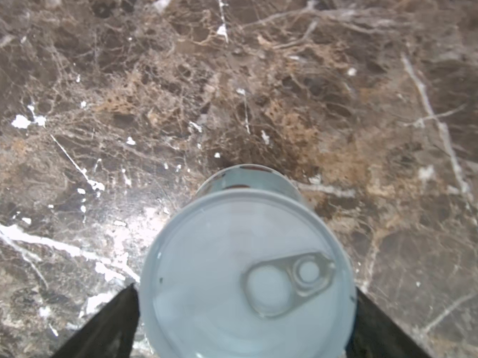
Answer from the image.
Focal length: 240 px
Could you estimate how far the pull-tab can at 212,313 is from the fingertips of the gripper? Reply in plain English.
Looks like 1.0 in.
